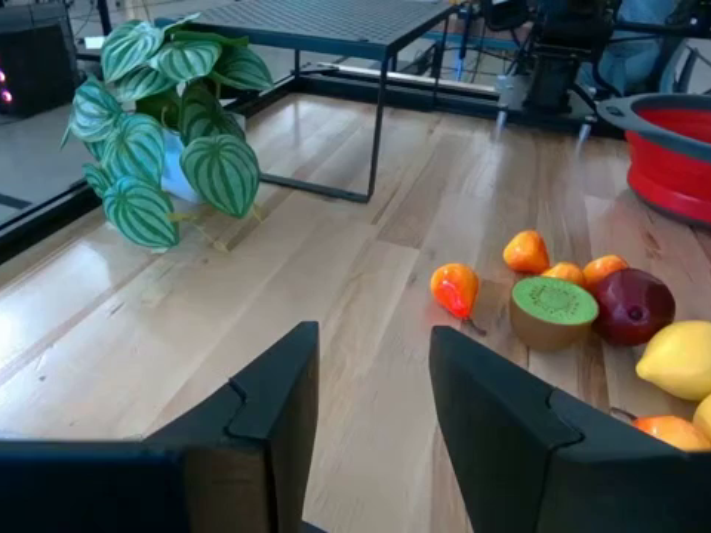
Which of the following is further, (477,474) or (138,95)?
(138,95)

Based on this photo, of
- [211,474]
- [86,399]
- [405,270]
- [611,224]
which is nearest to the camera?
[211,474]

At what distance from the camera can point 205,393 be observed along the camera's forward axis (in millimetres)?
255

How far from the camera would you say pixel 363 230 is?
41.2 cm

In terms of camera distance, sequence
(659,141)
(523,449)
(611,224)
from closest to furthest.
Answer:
(523,449) < (659,141) < (611,224)

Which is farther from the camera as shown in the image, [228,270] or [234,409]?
[228,270]

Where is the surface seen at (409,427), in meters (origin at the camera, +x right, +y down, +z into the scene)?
(0.028, 0.083, 0.249)

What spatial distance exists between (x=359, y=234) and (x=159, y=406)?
8.54 inches

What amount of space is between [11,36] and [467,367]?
372.8cm

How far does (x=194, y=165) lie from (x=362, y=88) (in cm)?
46.5

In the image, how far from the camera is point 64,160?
250.8cm

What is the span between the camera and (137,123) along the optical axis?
0.339 m

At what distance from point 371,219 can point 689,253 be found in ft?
0.900

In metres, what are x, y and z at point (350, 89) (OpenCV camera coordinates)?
(-0.009, -0.270, 0.733)

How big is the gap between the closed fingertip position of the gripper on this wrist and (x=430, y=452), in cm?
15.0

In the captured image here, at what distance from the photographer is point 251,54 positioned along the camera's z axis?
37.9 centimetres

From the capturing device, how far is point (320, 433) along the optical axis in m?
0.241

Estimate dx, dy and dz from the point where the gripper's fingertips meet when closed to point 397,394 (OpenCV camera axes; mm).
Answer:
(18, 51, 157)

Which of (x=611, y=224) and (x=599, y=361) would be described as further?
(x=611, y=224)

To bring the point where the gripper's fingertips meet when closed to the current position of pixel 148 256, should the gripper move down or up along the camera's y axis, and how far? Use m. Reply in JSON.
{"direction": "up", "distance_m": 0.027}

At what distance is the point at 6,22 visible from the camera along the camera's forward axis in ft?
9.305

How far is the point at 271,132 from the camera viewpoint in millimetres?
595

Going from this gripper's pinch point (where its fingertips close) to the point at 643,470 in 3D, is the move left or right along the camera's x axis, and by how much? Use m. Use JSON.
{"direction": "right", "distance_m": 0.021}

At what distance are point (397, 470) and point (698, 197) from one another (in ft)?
1.244

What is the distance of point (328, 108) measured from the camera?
0.691 meters

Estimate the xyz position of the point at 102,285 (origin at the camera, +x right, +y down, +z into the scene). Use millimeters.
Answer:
(-175, 13, 324)

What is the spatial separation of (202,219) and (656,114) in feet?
1.570
